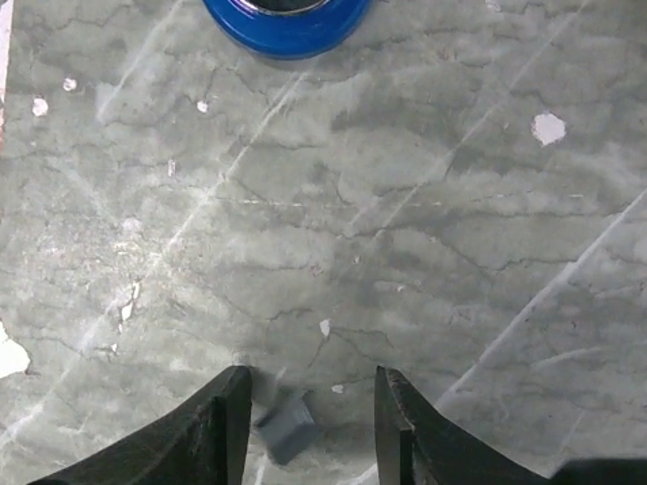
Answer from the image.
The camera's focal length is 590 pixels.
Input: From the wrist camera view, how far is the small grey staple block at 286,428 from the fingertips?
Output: 1.7 cm
